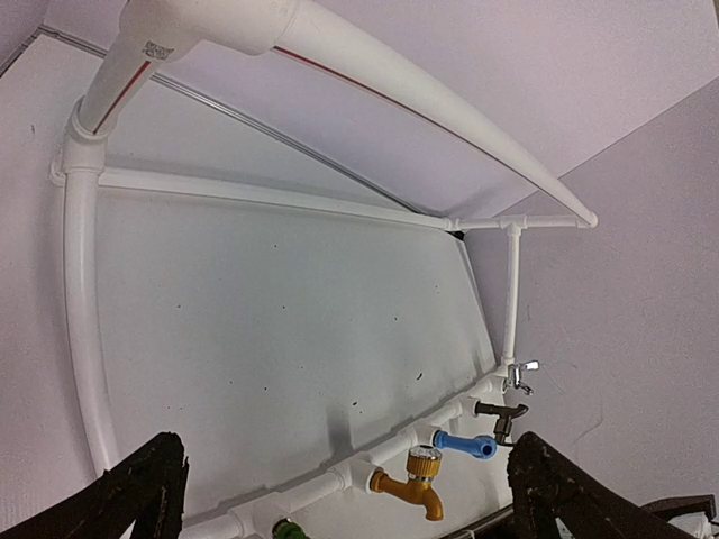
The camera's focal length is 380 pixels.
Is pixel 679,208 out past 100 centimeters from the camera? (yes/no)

no

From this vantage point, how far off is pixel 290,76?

about 60.7 centimeters

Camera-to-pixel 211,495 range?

about 33.0 centimeters

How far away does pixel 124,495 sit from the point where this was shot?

about 6.1 centimeters

